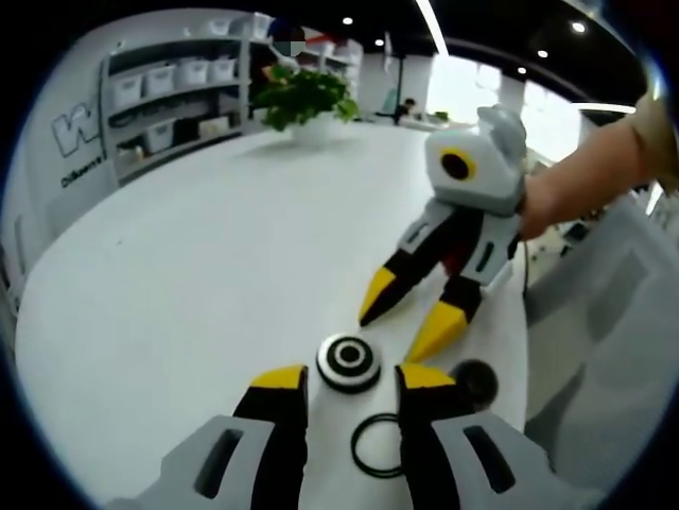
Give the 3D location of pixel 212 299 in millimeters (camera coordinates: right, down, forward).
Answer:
(-131, 36, 191)

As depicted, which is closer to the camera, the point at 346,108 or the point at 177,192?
the point at 177,192

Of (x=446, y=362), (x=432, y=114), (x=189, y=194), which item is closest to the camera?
(x=446, y=362)

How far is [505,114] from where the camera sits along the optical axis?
10.1cm

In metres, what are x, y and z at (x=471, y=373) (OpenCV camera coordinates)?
(0.087, 0.078, 0.127)

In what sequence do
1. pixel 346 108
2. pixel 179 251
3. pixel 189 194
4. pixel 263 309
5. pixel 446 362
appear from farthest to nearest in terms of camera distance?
1. pixel 346 108
2. pixel 189 194
3. pixel 179 251
4. pixel 263 309
5. pixel 446 362

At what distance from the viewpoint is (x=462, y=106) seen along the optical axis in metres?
3.36

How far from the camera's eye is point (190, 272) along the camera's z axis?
0.707 ft

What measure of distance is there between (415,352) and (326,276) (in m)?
0.12

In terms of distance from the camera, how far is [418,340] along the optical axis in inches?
5.33

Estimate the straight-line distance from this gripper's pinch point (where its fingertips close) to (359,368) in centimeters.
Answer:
2.1

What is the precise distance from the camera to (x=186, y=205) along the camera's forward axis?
0.35 m

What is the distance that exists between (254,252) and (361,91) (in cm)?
495.9

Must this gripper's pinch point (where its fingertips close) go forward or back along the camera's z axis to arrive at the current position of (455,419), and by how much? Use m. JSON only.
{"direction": "back", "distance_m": 0.061}

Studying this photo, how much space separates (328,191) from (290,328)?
0.28 m

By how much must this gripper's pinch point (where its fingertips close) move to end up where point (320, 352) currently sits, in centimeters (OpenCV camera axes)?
(-2.1, 0.2, 2.7)

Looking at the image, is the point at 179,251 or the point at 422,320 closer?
the point at 422,320

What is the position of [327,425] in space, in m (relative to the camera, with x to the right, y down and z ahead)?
(-0.013, 0.106, 0.118)

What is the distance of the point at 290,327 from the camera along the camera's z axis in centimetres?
17.6

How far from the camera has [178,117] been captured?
1499mm

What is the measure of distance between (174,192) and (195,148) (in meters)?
2.14

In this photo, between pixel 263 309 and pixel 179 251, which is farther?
pixel 179 251

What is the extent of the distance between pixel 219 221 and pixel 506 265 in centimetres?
35.4

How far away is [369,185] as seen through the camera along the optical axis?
0.42 metres

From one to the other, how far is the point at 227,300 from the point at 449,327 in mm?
189

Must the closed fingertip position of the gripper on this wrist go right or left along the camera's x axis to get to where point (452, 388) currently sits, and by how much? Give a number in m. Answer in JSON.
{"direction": "right", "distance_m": 0.039}

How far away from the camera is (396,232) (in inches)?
11.60
